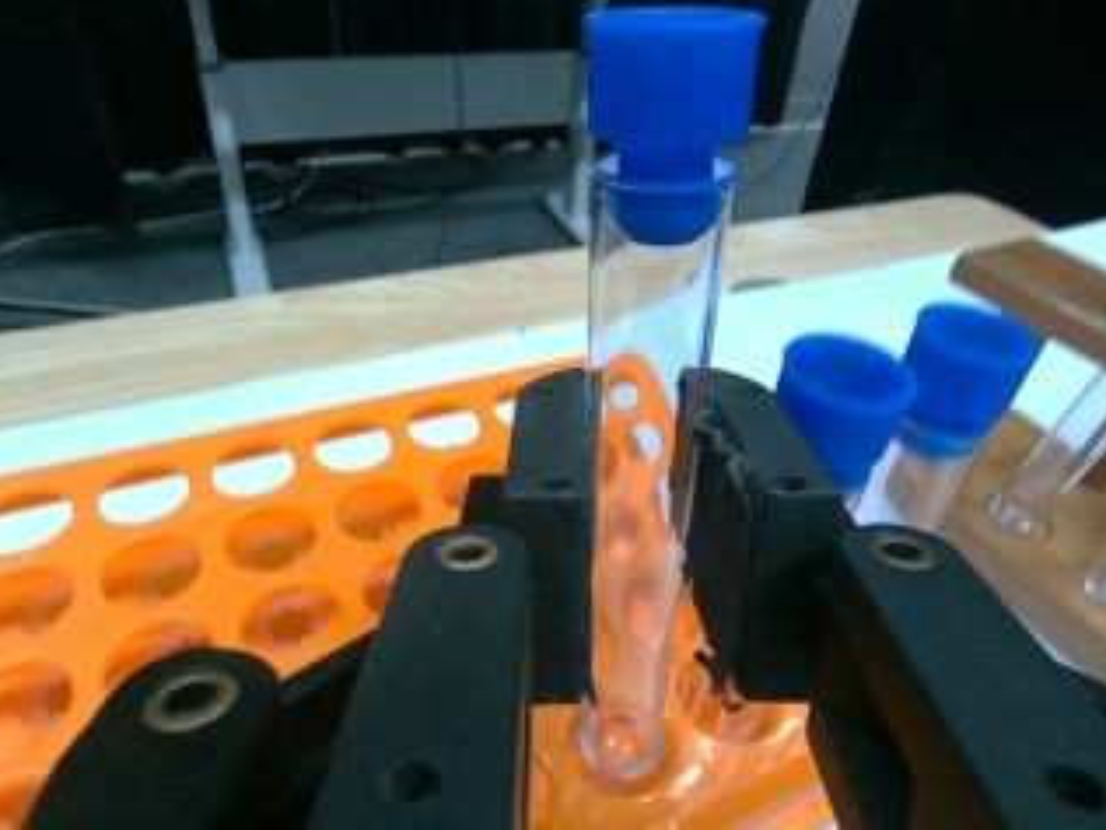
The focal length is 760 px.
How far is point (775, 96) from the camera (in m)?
2.482
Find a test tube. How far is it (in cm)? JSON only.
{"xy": [673, 54], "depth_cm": 5.5}
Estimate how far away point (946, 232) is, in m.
0.473
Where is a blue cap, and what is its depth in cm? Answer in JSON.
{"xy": [971, 351], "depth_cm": 10.1}
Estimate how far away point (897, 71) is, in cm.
126.2
